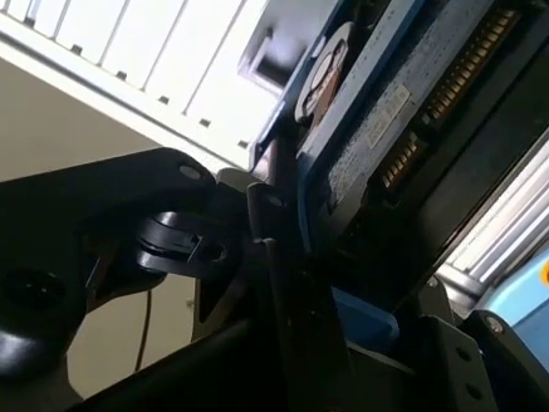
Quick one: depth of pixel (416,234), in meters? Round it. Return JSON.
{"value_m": 0.11}

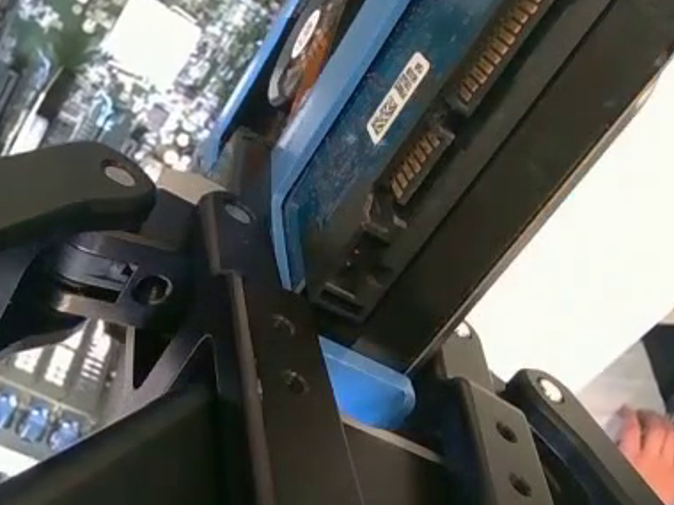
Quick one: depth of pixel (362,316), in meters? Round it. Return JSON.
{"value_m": 0.12}

